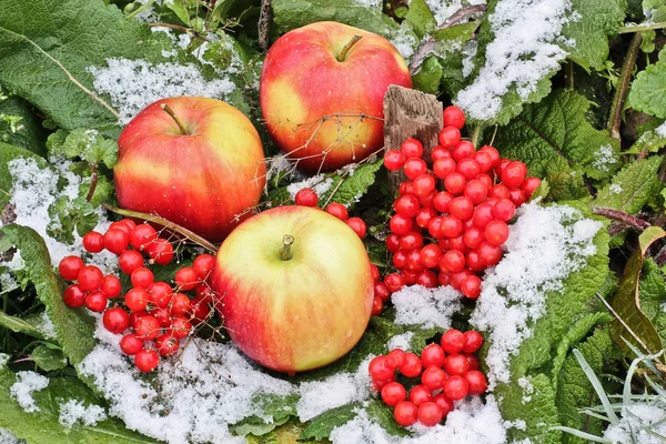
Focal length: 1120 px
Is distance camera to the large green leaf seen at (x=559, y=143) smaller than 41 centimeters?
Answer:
no
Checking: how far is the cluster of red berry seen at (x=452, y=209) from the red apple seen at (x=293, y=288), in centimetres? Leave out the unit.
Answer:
8.7
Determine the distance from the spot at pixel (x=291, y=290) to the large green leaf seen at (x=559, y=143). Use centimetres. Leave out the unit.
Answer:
18.0
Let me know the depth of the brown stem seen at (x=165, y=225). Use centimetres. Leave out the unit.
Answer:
53.6
